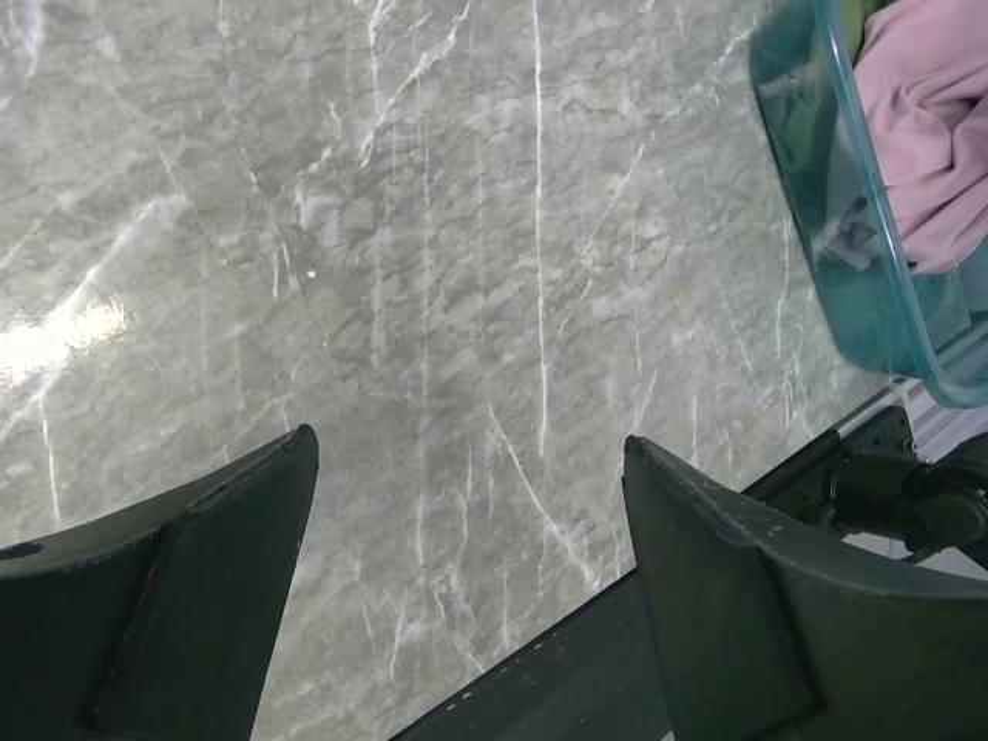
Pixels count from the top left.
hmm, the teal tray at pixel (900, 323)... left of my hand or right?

Right

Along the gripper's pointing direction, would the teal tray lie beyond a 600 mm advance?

No

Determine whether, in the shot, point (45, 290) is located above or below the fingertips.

Above

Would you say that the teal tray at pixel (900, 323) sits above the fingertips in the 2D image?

Yes

